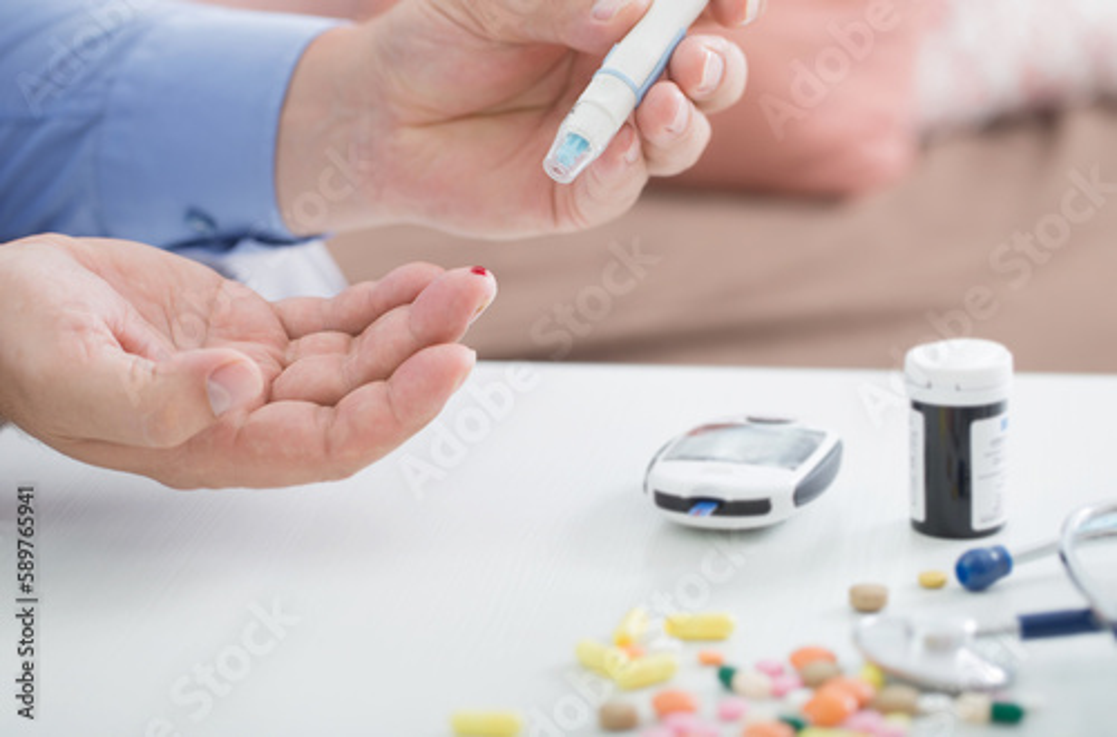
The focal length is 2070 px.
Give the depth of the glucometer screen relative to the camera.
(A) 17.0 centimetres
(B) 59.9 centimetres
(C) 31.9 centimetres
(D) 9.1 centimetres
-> B
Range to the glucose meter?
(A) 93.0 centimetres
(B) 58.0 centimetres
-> B
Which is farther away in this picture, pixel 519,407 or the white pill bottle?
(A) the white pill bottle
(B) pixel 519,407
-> B
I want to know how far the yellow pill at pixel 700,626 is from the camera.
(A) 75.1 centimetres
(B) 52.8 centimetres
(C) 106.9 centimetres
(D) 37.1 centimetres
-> B
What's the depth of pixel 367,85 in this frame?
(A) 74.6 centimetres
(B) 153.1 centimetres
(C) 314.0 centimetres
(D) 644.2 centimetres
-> A
